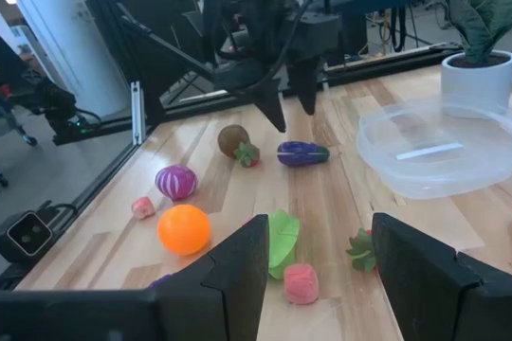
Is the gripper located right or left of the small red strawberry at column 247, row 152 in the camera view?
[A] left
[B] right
[B] right
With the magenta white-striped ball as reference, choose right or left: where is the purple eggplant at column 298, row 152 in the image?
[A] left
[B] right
[B] right
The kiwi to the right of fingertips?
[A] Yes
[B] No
[B] No
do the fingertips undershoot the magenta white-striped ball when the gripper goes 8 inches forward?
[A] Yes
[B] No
[A] Yes
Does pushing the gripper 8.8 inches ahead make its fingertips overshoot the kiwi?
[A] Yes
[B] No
[B] No
